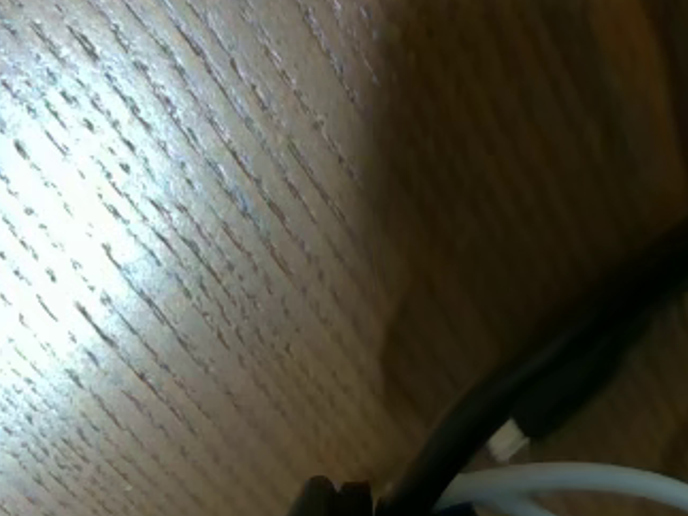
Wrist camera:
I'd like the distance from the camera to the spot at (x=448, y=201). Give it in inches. 3.9in
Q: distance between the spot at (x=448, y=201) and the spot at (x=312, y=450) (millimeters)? 52mm
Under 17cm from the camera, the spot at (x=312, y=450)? yep
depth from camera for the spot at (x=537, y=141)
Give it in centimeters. 9.5cm
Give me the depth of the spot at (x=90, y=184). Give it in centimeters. 10.0cm
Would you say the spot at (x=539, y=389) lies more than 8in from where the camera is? nope
